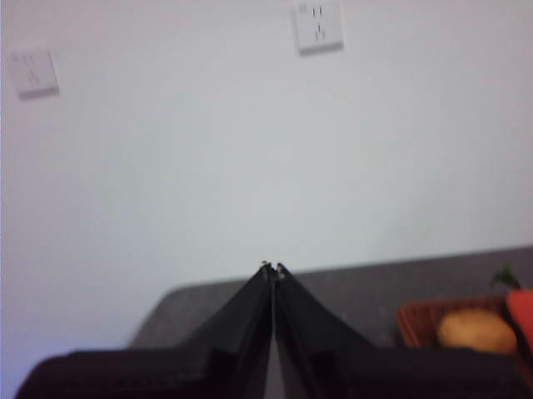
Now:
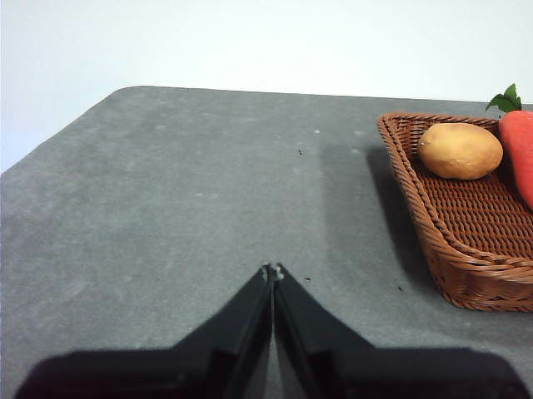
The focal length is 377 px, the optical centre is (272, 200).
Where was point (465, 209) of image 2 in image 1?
out of view
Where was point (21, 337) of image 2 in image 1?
out of view
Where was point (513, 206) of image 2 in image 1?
out of view
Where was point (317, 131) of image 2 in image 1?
[344, 315]
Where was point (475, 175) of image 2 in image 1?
hidden
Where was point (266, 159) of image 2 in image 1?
hidden
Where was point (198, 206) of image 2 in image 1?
out of view
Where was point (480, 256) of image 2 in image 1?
out of view
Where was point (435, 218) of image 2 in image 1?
out of view
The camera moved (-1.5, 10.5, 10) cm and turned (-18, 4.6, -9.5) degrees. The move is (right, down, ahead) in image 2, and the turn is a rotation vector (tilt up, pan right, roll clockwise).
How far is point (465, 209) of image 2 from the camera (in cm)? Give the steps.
In image 1: out of view, so can't triangulate
Depth by eye ~ 37.7 cm
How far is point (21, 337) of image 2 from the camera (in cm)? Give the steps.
In image 1: out of view, so can't triangulate
Depth by eye ~ 24.3 cm
